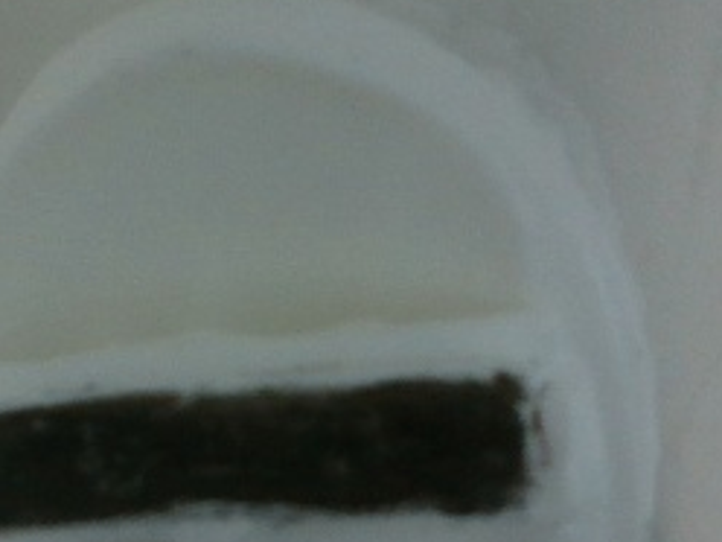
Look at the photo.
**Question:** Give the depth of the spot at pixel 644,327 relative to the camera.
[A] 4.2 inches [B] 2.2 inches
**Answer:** [A]

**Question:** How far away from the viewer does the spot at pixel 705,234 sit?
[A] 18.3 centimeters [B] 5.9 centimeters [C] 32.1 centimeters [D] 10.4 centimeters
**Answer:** [D]

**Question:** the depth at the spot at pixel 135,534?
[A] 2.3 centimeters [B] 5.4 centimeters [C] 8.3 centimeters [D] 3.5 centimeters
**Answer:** [C]

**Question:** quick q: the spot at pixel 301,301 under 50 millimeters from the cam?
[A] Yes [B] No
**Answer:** [B]

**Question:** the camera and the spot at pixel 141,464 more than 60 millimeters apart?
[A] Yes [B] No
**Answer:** [A]

